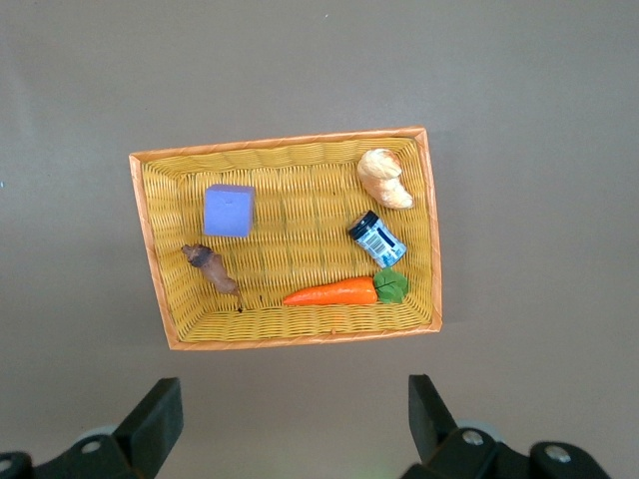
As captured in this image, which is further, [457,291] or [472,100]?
[457,291]

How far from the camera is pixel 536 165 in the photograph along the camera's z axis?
55.8cm

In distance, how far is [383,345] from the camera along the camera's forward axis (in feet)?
2.005

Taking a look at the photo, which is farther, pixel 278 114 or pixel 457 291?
pixel 457 291

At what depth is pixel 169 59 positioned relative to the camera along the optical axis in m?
0.547

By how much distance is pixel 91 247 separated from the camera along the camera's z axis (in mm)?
597

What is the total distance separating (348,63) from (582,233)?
42.6cm

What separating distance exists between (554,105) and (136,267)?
0.666 metres

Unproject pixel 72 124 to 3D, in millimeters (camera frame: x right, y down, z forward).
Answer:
(-369, -173, 566)

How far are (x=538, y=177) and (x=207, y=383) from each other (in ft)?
1.987

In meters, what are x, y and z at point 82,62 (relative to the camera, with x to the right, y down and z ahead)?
(-0.345, -0.258, 0.551)

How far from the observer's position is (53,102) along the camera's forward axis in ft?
1.842

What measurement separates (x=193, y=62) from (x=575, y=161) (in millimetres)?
569

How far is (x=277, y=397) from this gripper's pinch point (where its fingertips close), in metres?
0.511

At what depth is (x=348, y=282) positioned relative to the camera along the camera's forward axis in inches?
22.28

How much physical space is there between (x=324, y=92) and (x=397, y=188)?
17.5 cm

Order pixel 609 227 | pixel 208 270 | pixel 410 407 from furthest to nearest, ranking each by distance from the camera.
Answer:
1. pixel 609 227
2. pixel 208 270
3. pixel 410 407

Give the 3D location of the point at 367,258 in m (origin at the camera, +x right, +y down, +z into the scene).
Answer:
(0.069, 0.027, 0.580)

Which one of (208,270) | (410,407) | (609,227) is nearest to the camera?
(410,407)

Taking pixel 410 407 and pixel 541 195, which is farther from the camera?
pixel 541 195

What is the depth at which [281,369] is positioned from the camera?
24.51 inches

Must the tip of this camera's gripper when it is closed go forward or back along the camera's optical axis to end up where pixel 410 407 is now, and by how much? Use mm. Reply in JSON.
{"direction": "back", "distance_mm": 19}

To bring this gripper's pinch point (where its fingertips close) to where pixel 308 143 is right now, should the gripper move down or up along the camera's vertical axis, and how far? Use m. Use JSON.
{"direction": "up", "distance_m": 0.186}

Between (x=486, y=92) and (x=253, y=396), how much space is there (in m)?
0.587

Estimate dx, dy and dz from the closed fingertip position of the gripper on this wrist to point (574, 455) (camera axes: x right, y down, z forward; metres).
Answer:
(0.072, -0.008, -0.071)

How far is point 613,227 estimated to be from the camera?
0.570 m

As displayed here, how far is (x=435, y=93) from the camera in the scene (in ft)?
1.787
